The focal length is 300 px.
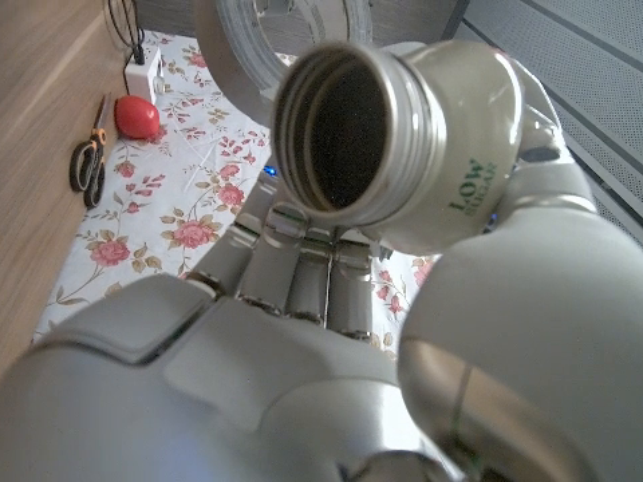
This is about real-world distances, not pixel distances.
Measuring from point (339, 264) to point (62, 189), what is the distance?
1.740ft

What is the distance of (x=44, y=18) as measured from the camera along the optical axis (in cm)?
39.4

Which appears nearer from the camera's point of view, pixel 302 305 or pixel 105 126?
pixel 302 305

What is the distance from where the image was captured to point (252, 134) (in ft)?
2.33

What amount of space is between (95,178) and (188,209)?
0.17 m

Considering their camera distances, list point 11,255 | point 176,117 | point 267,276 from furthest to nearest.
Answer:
point 176,117
point 11,255
point 267,276

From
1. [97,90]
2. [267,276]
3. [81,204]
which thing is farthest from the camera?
[97,90]

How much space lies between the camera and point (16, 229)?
0.35 m

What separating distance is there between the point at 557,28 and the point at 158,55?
40.42 inches

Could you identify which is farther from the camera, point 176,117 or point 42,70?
point 176,117

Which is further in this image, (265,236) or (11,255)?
(11,255)

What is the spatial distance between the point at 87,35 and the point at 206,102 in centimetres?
25.7

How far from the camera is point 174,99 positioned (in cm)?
71.6

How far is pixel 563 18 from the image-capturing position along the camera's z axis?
0.76 metres

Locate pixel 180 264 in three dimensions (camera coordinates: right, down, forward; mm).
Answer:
(-219, 34, 449)

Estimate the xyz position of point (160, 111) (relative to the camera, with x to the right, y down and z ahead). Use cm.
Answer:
(-37.2, -27.5, 67.5)

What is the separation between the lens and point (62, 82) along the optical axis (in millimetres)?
444

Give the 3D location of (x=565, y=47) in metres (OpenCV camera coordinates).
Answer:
(0.590, -0.432, 0.753)

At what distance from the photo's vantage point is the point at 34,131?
0.38 metres

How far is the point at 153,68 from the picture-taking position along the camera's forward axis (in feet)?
2.42

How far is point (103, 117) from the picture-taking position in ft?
1.87

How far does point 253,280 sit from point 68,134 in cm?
55.9

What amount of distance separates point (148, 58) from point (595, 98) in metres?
1.06
